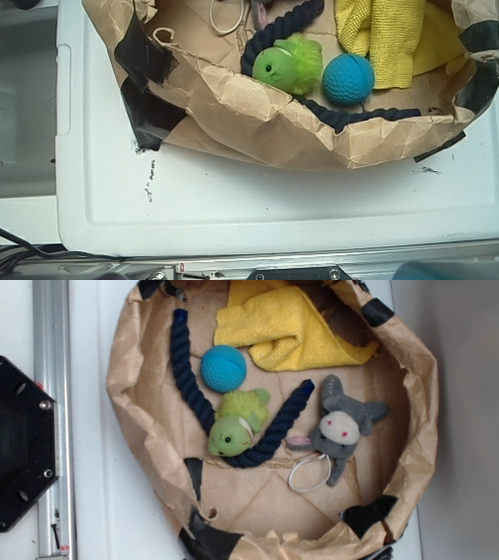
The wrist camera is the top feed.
The breadth of the ball at [348, 80] is about 4.0 cm.
The ball at [348, 80] is at a depth of 25.0 cm.
The range from the camera to the green plush at [288, 66] is 24.6 cm.
